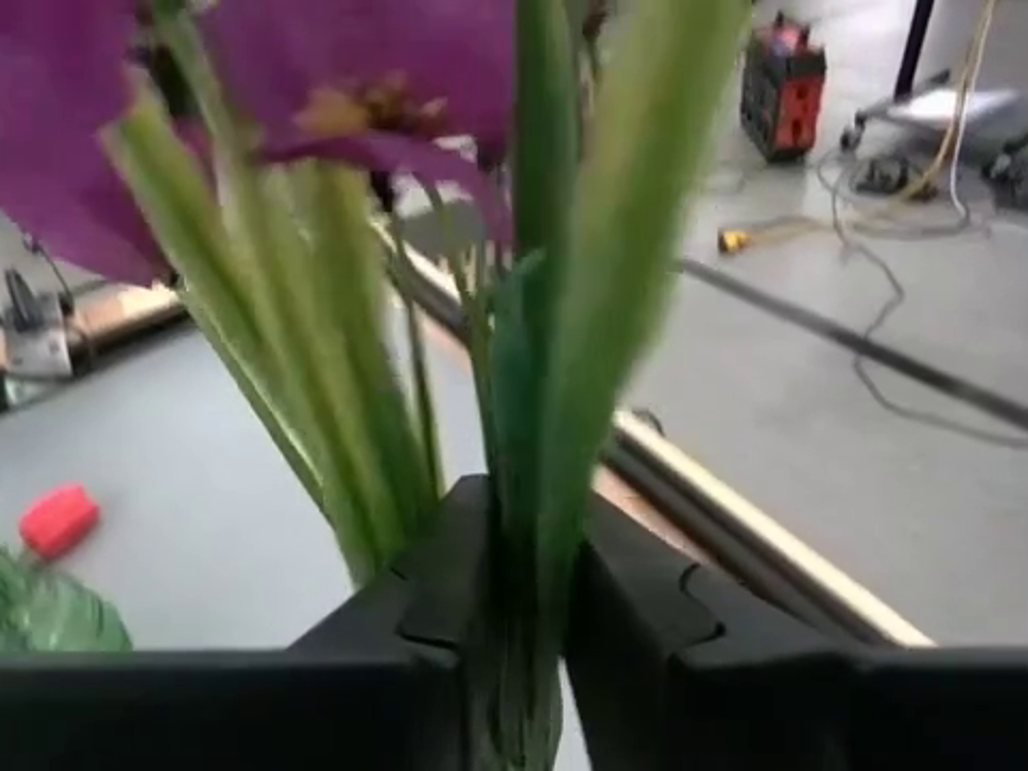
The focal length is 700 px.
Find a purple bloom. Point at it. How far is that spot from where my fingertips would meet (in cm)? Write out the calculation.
Where the fingertips would meet: pixel (521, 509), depth ≈ 10.9 cm
Purple bloom: pixel (384, 103), depth ≈ 8.3 cm
Ahead = object depth - fingertip depth = 8.3 - 10.9 = -2.6 cm
Right of the fingertips ≈ -1.9 cm
Down from the fingertips ≈ -5.3 cm
Straight-line distance = √(ahead² + right² + down²) = √((-2.6)² + (-1.9)² + (-5.3)²) = 6.2 cm
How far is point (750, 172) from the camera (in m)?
2.746
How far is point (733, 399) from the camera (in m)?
1.750
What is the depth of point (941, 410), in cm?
163.1
